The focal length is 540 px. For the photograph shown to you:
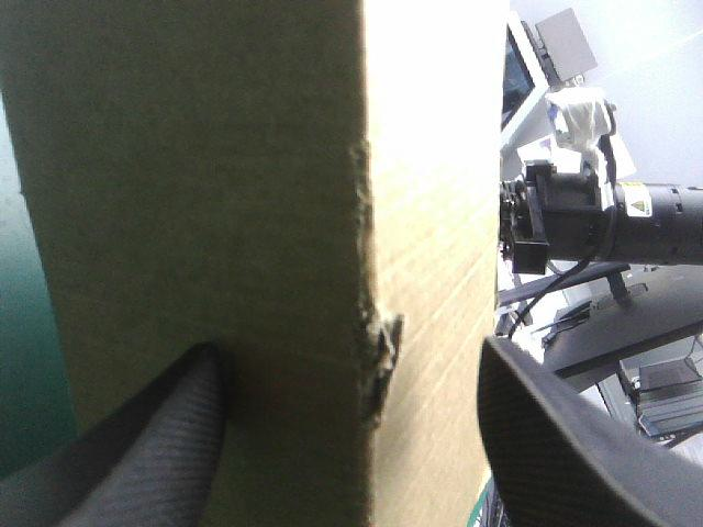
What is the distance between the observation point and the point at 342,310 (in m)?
0.101

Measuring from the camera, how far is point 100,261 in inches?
5.18

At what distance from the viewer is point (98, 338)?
139 mm

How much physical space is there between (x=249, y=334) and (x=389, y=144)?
49 millimetres

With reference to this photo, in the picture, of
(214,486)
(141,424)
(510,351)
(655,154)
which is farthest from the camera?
(655,154)

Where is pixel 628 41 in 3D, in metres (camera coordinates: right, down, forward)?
(0.891, -0.620, 1.739)

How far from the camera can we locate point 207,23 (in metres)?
0.100

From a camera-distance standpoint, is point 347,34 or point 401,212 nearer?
point 347,34

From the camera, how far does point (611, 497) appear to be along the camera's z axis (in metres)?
0.064

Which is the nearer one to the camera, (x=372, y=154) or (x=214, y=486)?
(x=372, y=154)

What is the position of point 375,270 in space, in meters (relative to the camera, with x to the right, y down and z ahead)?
(0.005, 0.006, 0.100)

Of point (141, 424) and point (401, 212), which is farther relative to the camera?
point (401, 212)

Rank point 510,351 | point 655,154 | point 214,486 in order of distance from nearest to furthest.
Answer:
point 510,351
point 214,486
point 655,154

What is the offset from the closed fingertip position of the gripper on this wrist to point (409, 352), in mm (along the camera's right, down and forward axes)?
(12, -5, 1)

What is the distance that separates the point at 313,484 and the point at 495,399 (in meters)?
0.043

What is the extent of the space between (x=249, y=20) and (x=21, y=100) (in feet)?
0.232

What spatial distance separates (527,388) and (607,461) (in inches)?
0.86

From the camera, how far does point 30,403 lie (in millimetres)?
295

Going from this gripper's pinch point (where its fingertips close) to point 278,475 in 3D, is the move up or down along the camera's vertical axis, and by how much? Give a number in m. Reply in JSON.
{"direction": "down", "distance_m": 0.021}

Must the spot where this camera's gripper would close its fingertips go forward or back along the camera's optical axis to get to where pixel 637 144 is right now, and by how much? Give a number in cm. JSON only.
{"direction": "forward", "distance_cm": 163.2}

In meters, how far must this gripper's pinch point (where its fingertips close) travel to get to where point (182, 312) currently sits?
0.041

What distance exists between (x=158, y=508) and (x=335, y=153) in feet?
0.206

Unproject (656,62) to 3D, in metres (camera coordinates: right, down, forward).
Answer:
(0.965, -0.546, 1.716)

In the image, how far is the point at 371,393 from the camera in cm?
10.5

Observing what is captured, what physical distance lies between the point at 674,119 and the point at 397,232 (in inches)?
75.68

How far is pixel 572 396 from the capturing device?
3.54 inches

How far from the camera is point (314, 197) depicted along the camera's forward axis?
3.86 inches
